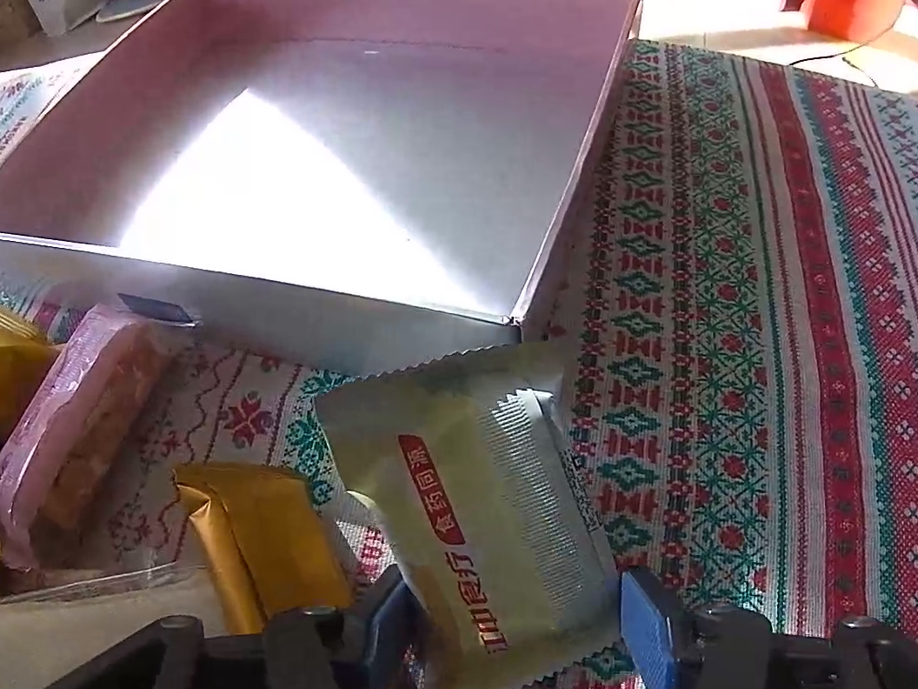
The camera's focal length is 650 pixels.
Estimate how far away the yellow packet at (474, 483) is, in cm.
13.5
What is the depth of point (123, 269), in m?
0.17
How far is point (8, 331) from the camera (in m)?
0.19
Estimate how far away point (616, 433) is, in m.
0.19
